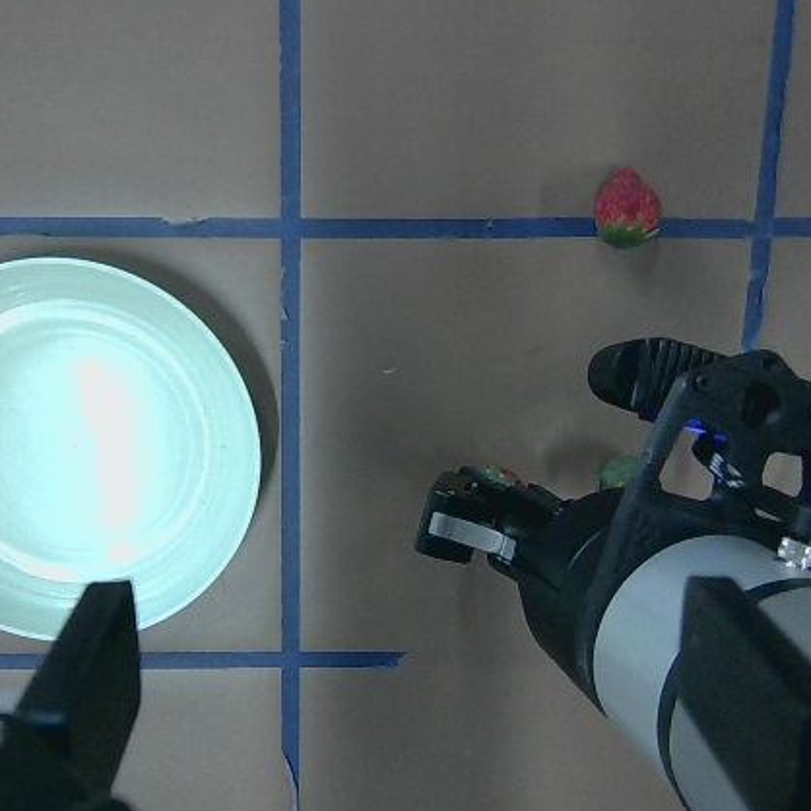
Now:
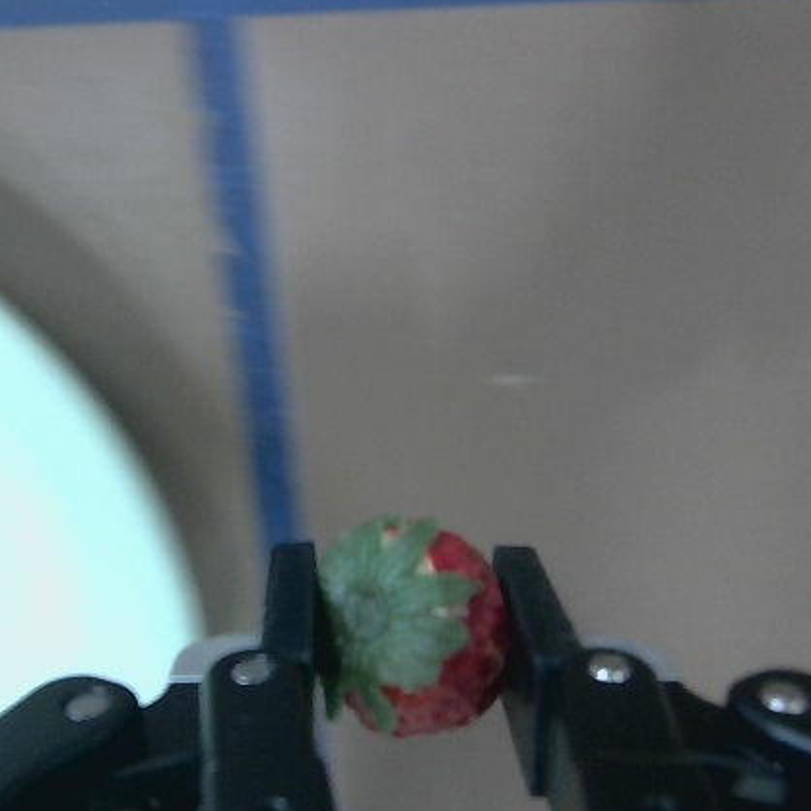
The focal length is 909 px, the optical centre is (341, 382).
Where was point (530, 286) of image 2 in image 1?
[393, 337]
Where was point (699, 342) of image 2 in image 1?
[454, 361]
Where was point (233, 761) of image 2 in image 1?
on the gripper
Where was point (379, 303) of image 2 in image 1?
[338, 341]
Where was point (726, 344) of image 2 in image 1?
[464, 362]
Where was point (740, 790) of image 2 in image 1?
on the gripper
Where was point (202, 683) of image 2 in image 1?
on the gripper
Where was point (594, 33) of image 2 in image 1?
[415, 252]
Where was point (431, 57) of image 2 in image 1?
[361, 256]
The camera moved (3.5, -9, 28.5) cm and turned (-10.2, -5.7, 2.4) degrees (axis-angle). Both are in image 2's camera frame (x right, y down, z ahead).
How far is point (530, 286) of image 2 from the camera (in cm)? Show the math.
Match in image 1: (393, 337)
Lens distortion: small
Corrected for the turn = (393, 337) rotated by (10.2, 5.7, -2.4) degrees = (482, 166)
Parallax in y = 166 - 286 = -120 px
Pixels from centre = 166 - 382 = -216 px
Depth = (focal length * move down - pixels from centre * move ahead) / parallax = (909 * (-9) - (-216) * 28.5) / (-120) = (-8181 - (-6156)) / (-120) = -2025 / (-120) = 16.9 cm
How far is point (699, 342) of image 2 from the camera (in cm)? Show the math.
Match in image 1: (454, 361)
Lens distortion: small
Corrected for the turn = (454, 361) rotated by (10.2, 5.7, -2.4) degrees = (546, 188)
Parallax in y = 188 - 342 = -154 px
Pixels from centre = 188 - 382 = -194 px
Depth = (focal length * move down - pixels from centre * move ahead) / parallax = (909 * (-9) - (-194) * 28.5) / (-154) = (-8181 - (-5529)) / (-154) = -2652 / (-154) = 17.2 cm
